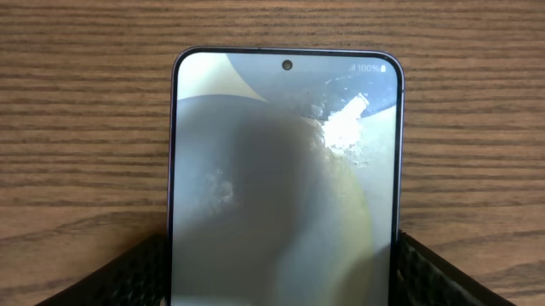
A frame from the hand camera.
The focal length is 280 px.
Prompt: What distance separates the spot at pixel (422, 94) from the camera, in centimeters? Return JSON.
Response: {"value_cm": 9.7}

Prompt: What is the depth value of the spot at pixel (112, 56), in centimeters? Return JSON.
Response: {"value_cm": 9.7}

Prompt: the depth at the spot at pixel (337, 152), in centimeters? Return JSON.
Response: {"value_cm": 8.9}

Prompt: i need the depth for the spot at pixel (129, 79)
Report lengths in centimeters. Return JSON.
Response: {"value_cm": 9.7}

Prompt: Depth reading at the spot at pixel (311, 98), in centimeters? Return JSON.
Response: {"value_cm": 8.9}

